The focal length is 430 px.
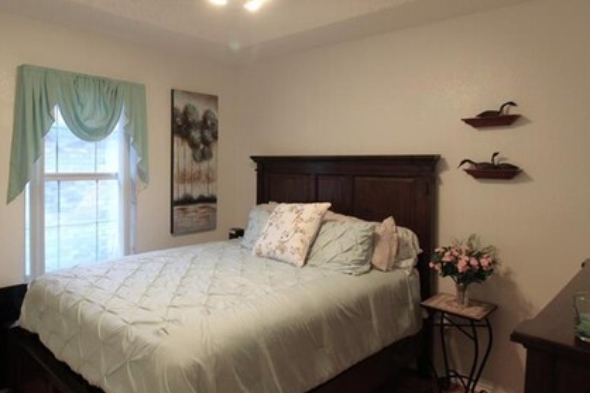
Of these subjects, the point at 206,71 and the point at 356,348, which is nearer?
the point at 356,348

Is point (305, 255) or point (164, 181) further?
point (164, 181)

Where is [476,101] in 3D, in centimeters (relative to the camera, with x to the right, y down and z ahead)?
(117, -64, 300)

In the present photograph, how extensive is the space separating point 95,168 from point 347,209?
2.06 meters

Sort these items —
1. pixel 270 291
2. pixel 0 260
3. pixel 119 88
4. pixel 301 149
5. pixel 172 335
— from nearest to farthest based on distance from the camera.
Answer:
pixel 172 335
pixel 270 291
pixel 0 260
pixel 119 88
pixel 301 149

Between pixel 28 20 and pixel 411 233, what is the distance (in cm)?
303

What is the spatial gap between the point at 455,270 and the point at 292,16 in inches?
77.1

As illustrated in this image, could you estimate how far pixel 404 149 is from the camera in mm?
3301

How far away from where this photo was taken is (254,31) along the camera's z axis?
327cm

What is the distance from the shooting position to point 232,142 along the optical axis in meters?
4.27

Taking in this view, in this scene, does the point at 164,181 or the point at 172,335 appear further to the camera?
the point at 164,181

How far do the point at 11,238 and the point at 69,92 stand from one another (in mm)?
1104

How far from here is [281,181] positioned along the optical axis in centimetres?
390

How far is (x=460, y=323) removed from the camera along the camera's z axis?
3073mm

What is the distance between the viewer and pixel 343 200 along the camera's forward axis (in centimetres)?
352

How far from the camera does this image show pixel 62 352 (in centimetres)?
195

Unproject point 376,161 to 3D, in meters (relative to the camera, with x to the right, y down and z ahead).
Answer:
(0.59, -0.27, 3.33)

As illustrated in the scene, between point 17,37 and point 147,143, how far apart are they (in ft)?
4.02

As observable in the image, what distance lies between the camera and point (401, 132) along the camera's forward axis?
3.31 meters

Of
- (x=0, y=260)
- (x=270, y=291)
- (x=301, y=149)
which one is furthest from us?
(x=301, y=149)

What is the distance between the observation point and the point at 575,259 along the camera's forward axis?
274 centimetres

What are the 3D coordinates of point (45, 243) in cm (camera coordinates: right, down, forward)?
(-183, 35, 291)

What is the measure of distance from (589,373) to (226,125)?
352cm
